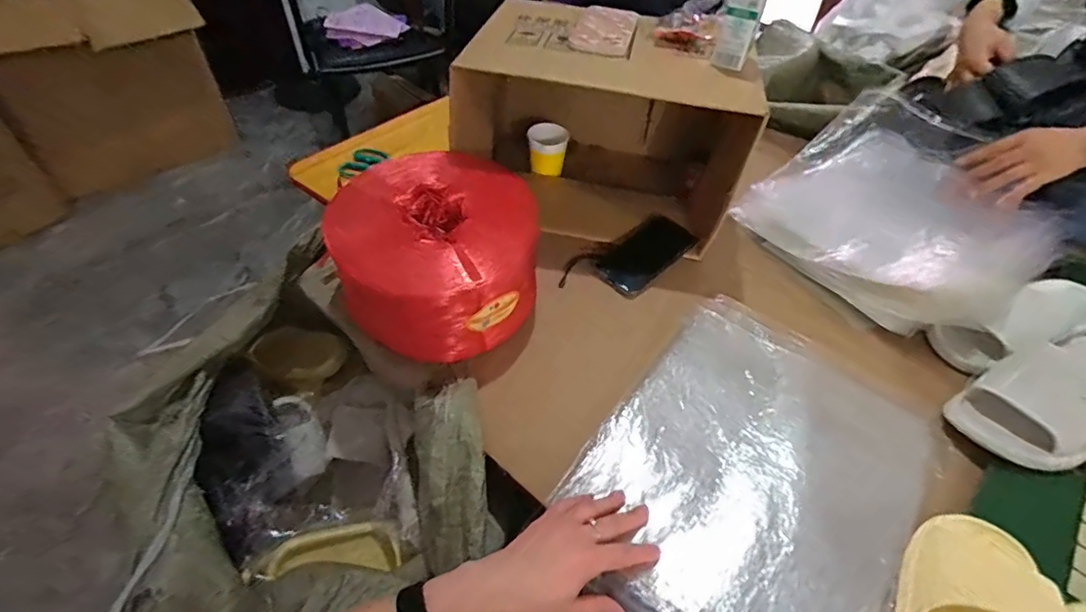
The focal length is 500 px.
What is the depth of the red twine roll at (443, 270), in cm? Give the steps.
Edge pixels: (320, 229), (539, 229)
Real size parallel to the image plane ≈ 28.6 cm
Apparent size = 539 − 320 = 219 px
Distance from the camera = focal length × real size ÷ apparent size = 500 × 28.6 ÷ 219 = 65.3 cm
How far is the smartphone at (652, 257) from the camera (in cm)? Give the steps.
Edge pixels: (608, 285), (677, 223)
Real size parallel to the image plane ≈ 14.2 cm
Apparent size = √((677 − 608)² + (285 − 223)²) = 93 px
Distance from the camera = focal length × real size ÷ apparent size = 500 × 14.2 ÷ 93 = 76.3 cm
